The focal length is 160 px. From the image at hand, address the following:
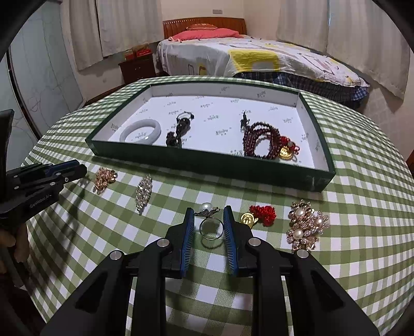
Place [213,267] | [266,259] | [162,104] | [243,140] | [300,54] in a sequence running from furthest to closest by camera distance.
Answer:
1. [300,54]
2. [162,104]
3. [243,140]
4. [213,267]
5. [266,259]

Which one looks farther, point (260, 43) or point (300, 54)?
point (260, 43)

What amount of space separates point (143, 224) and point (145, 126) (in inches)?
6.72

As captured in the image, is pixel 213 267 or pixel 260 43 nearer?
pixel 213 267

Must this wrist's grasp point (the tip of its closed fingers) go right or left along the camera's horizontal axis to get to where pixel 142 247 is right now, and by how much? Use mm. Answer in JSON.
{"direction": "left", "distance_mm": 61}

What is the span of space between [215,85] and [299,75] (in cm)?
53.3

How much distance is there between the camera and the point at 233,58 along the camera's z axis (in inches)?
16.52

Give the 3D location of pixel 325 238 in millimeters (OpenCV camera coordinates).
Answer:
(113, 64, 113)

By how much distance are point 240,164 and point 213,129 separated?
3.90 inches

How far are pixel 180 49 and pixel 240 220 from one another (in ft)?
3.79

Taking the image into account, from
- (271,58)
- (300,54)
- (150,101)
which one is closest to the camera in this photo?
(150,101)

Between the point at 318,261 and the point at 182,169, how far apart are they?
17.1 cm

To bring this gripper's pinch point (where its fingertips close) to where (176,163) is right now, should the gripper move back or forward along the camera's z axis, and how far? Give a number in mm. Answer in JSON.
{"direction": "forward", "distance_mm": 41}

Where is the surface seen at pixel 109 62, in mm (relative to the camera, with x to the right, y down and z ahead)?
(-1459, -1609, 1549)

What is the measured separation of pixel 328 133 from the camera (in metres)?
0.21

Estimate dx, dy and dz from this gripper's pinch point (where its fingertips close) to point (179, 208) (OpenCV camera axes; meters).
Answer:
(-0.030, -0.002, 0.019)

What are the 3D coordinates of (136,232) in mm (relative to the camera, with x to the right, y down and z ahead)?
(-70, 57, 133)

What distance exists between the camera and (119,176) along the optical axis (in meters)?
0.18

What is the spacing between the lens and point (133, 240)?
5.01 inches

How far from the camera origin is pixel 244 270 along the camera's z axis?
2.44 inches

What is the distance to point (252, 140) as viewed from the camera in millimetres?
188

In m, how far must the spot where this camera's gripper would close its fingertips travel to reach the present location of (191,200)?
0.03

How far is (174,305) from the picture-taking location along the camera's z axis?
3.57 inches

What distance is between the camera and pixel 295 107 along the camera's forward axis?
10.36 inches

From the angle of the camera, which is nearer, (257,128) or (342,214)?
(342,214)

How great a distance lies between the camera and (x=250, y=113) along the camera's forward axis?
24.7 cm

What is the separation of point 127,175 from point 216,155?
0.383ft
